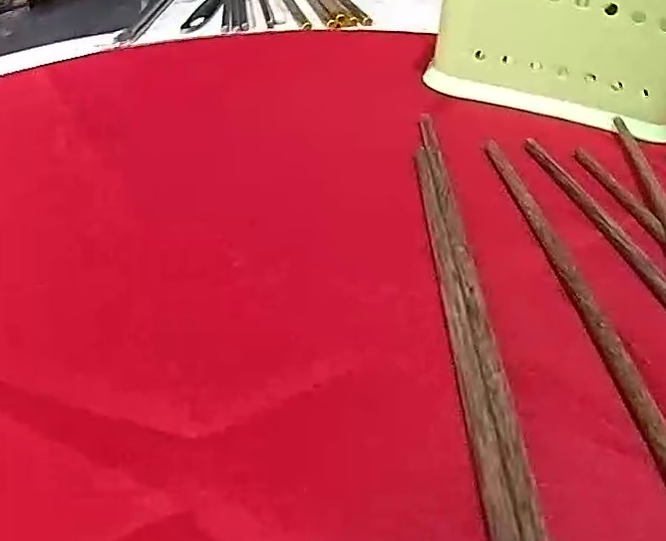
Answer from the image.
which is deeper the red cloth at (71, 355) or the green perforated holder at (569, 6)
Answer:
The green perforated holder
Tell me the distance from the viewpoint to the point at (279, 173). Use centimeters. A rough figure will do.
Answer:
25 cm
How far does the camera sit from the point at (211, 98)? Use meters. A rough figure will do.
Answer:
0.31 m
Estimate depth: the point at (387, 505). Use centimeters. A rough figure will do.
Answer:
14 cm
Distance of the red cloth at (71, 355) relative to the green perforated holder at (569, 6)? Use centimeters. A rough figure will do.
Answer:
26 cm
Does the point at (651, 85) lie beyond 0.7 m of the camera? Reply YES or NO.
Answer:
NO
